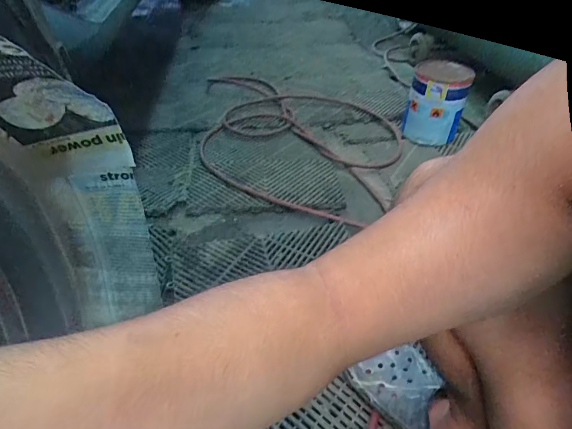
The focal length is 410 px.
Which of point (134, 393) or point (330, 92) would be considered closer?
point (134, 393)

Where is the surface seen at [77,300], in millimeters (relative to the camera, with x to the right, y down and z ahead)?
(-196, 81, 387)

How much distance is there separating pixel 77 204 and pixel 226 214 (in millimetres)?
621

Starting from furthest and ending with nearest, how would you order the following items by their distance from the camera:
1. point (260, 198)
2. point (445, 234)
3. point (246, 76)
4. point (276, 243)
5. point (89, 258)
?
1. point (246, 76)
2. point (260, 198)
3. point (276, 243)
4. point (89, 258)
5. point (445, 234)

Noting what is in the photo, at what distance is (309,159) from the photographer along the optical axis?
111.2cm

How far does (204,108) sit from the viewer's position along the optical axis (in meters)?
1.206

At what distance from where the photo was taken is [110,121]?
283mm

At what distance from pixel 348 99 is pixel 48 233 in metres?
1.122

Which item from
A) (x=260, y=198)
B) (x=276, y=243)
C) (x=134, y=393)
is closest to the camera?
(x=134, y=393)

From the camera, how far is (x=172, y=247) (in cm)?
88.9

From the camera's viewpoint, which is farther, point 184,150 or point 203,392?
point 184,150

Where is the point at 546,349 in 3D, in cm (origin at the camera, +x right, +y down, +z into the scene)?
(20.1, 10.4, 31.8)

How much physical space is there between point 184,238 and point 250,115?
1.680 feet

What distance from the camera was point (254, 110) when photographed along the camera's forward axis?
1277mm

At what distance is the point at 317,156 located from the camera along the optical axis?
44.20 inches

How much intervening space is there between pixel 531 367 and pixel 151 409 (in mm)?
298

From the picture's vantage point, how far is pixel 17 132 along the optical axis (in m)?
0.271

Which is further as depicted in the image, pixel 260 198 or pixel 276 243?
pixel 260 198

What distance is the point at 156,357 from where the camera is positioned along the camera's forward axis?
171 millimetres

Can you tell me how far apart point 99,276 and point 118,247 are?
0.040m

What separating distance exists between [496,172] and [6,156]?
31.6 cm

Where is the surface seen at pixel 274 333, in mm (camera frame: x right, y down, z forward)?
(-6, 66, 227)

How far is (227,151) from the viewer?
1.120 metres
